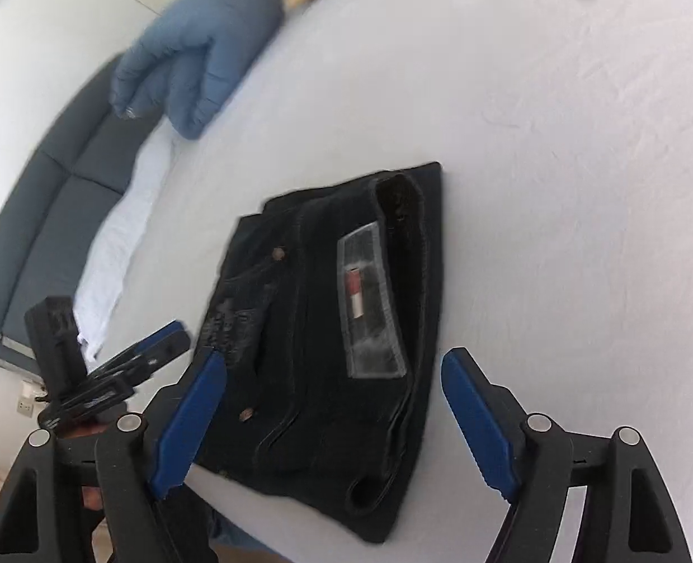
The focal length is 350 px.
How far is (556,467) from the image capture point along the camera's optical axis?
5.5 centimetres

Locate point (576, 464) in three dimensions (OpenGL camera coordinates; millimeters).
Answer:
(53, -43, -58)

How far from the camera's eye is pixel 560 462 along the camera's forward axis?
0.055 meters

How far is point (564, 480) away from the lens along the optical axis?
0.166 ft

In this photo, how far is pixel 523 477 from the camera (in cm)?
5.9

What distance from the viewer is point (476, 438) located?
0.264 feet

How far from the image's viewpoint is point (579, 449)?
0.062m

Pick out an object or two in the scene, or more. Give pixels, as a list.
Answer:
- pants [319,304]
- dark grey sofa [56,203]

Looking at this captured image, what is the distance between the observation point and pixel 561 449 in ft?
0.192

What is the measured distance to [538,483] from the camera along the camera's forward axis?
5.2cm

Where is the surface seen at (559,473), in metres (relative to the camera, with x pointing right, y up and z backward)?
(0.043, -0.040, -0.053)
